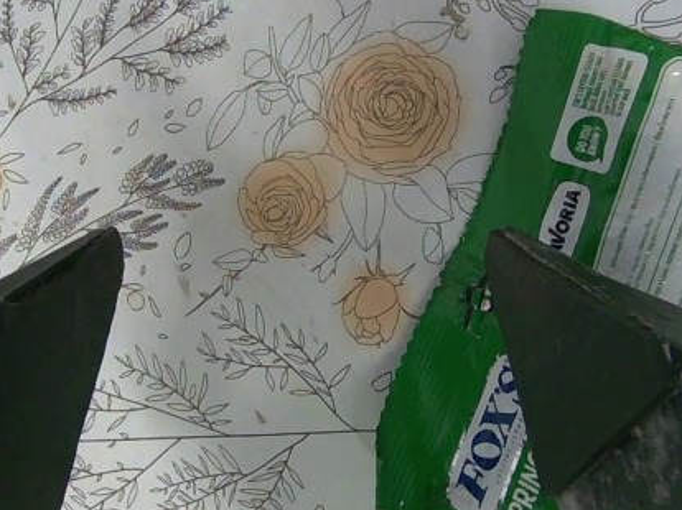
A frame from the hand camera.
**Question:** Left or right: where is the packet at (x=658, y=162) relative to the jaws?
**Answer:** right

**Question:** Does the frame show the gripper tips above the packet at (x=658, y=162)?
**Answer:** no

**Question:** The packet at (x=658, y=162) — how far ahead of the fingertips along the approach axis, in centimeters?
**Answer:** 0.9

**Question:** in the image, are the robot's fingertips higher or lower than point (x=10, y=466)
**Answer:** higher

